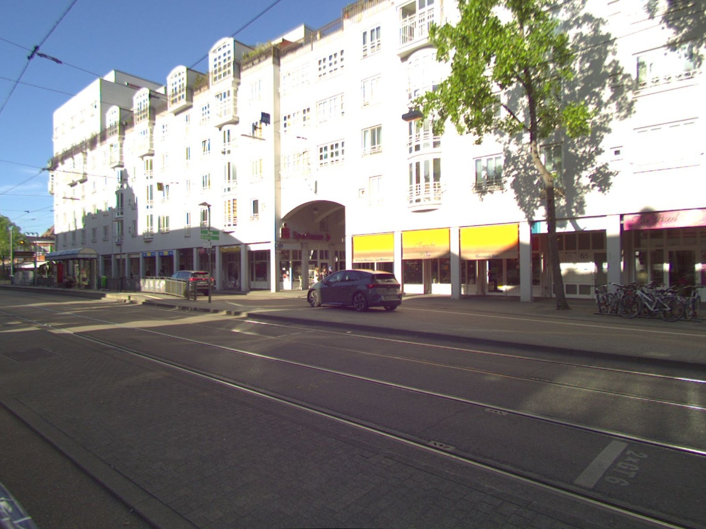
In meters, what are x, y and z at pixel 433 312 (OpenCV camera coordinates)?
(3.07, 1.78, 16.90)

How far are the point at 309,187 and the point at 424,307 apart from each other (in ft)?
41.9

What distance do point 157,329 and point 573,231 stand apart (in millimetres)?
16026

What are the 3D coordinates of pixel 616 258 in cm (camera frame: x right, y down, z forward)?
(1006, -21, 1727)

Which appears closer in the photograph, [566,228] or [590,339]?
[590,339]

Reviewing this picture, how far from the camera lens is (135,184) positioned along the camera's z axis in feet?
142

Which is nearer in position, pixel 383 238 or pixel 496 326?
pixel 496 326

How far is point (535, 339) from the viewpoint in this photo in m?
9.09

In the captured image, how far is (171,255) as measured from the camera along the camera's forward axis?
38728 millimetres

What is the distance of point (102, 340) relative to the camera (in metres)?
10.1

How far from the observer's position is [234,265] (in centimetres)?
3788

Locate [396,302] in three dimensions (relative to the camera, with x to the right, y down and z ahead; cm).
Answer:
(148, 125, 1508)

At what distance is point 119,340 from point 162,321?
3993 mm

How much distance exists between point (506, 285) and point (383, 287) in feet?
34.0

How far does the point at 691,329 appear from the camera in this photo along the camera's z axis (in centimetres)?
1226

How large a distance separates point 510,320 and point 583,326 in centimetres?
226

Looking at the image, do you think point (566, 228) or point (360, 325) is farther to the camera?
point (566, 228)

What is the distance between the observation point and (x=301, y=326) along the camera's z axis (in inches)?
498

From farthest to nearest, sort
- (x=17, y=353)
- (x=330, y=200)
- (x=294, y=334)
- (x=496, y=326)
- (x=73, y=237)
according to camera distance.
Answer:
(x=73, y=237) → (x=330, y=200) → (x=496, y=326) → (x=294, y=334) → (x=17, y=353)

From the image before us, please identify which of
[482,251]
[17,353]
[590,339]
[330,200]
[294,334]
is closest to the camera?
[17,353]

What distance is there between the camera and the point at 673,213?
53.4 feet

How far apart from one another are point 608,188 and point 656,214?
5.99ft

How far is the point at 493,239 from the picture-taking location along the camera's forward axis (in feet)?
66.7
